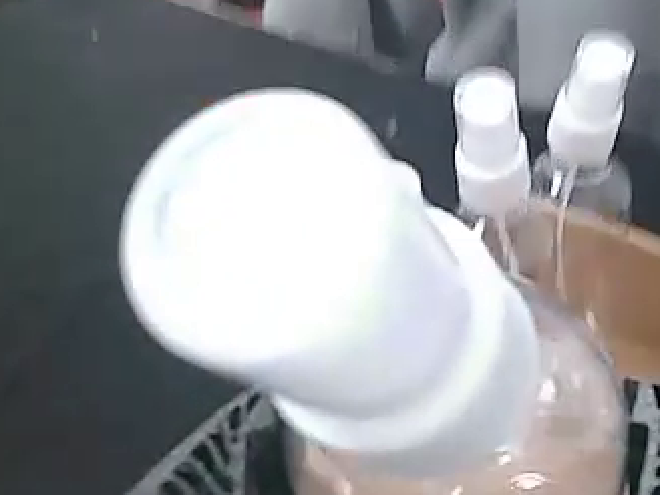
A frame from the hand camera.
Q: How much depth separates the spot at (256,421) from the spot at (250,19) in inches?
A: About 19.1 inches.
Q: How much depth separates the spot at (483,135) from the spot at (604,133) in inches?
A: About 1.8 inches.
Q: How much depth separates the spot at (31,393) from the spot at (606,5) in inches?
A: About 8.7 inches.
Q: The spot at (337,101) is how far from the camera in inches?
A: Roughly 20.6 inches from the viewpoint.
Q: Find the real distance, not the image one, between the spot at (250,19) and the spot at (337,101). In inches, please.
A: ~4.7 inches
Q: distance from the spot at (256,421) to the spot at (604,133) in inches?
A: Straight line: 9.2 inches.
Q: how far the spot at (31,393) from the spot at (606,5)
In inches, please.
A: Approximately 17.3 inches.
